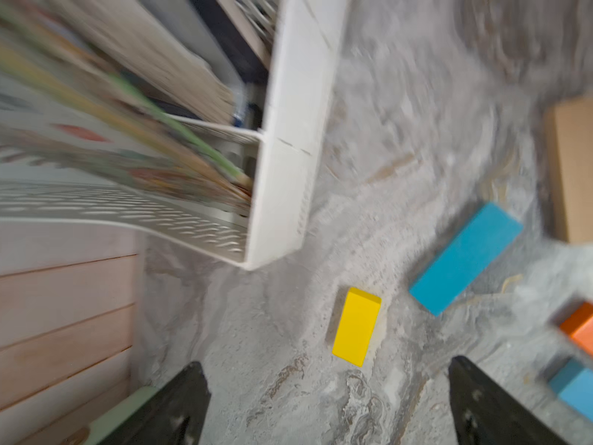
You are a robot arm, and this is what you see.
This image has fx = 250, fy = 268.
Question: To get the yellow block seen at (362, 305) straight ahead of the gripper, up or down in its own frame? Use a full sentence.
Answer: To aim directly at the yellow block seen at (362, 305), the end effector must shift, in its own frame, down.

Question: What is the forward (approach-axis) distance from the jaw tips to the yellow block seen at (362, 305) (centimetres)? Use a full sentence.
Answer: The approach depth from the fingertips to the yellow block seen at (362, 305) is about 10.5 centimetres.

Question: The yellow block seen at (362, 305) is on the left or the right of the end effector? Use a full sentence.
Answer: To bring the tool in line with the yellow block seen at (362, 305), nudge it right.

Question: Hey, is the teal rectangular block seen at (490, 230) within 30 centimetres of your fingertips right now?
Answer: Yes

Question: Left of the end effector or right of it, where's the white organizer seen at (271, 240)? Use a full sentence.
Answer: Relative to the gripper, the white organizer seen at (271, 240) is on the left.

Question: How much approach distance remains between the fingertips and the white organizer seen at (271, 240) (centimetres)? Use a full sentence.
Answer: Along the gripper's pointing direction, the white organizer seen at (271, 240) lies ahead of the fingertips by 9.6 centimetres.

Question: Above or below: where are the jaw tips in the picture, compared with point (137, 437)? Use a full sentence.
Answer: In the picture, the jaw tips are above point (137, 437).

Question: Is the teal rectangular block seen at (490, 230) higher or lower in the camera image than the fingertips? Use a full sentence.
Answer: In the camera image, the teal rectangular block seen at (490, 230) appears higher than the fingertips.

